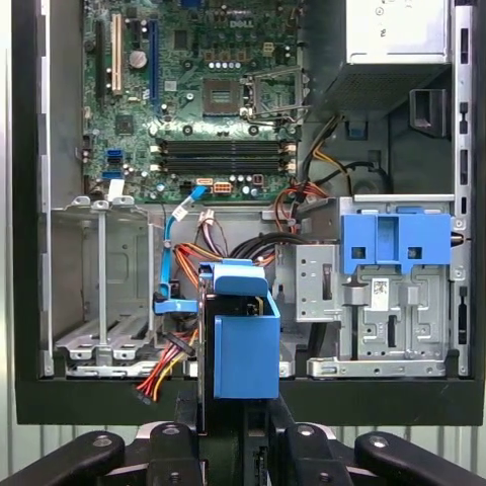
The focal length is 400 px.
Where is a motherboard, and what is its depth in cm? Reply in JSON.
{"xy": [193, 90], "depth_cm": 45.4}
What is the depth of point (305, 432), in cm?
10.8
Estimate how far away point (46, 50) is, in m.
0.307
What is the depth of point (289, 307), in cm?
46.7
